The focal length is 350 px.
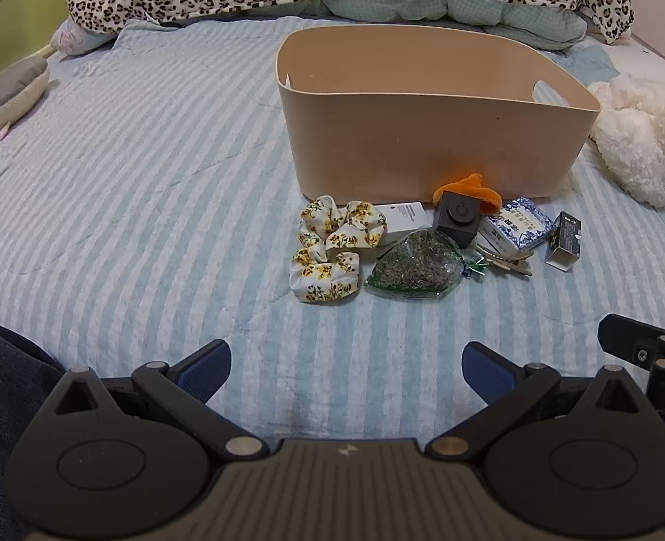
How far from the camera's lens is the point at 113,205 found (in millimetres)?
319

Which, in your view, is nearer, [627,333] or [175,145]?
[627,333]

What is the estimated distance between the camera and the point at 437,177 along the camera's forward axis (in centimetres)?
27.8

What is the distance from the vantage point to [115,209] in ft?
1.036

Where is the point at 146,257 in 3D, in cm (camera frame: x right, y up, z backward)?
(-16.5, 1.0, -28.0)

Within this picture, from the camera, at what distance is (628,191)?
0.331m

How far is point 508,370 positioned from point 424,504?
2.65 inches

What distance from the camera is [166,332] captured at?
0.804ft

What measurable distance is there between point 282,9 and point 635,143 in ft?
2.577

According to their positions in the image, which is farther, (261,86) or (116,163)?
(261,86)

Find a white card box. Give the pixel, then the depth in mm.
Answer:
[406,218], 284 mm

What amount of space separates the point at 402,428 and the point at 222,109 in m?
0.427

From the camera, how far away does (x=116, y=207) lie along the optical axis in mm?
317

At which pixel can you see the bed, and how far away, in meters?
(136,178), 0.342 meters

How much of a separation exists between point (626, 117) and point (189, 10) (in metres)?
0.946

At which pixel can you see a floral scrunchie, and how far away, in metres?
[333,246], 0.251 metres

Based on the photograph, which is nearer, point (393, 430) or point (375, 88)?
point (393, 430)

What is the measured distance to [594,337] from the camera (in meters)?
0.234

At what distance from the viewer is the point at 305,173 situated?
0.285 m

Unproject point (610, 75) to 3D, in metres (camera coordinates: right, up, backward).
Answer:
(0.620, 0.436, -0.509)
